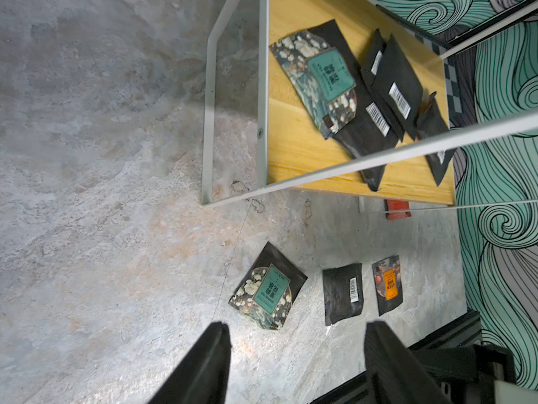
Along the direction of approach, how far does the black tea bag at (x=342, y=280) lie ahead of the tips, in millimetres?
249

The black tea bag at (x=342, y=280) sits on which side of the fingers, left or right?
right

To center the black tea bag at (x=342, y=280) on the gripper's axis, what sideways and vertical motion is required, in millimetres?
right by 72, then down by 227

